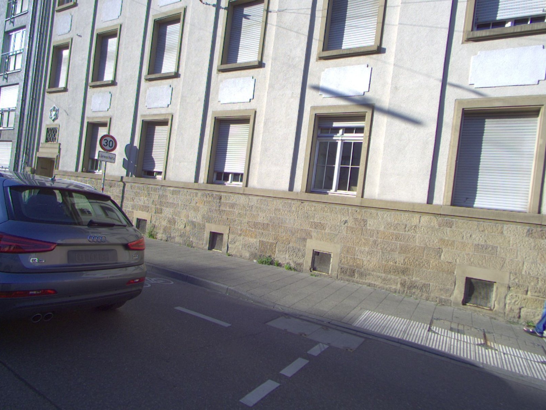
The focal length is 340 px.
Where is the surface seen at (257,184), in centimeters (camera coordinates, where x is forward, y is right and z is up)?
(918, -44, 54)

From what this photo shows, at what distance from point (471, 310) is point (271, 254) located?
453cm

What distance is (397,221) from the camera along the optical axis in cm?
732

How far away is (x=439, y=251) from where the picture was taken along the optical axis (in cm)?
690

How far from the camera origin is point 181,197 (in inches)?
409

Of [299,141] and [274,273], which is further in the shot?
[299,141]

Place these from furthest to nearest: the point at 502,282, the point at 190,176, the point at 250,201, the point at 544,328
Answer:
the point at 190,176 → the point at 250,201 → the point at 502,282 → the point at 544,328

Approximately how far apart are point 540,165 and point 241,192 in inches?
256

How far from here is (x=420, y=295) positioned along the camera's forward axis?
22.9 ft

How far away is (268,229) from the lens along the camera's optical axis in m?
8.83

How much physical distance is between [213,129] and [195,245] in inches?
133

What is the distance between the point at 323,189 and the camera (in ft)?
28.3

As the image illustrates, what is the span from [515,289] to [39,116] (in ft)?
59.7

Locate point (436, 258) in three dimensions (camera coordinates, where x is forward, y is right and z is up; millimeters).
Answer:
(6915, 3320, -1056)

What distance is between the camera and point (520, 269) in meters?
6.25

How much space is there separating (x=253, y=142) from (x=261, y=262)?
3.17 m

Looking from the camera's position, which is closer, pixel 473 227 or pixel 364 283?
pixel 473 227

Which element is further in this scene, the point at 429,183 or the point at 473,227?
the point at 429,183

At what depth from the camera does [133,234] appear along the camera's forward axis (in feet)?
11.4

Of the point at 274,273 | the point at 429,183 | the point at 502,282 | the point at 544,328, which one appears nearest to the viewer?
the point at 544,328

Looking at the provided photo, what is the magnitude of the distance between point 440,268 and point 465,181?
1.80 m

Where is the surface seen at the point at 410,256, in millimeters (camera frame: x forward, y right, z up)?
(7155, 2899, -1037)

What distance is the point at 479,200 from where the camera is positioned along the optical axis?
6.93 m
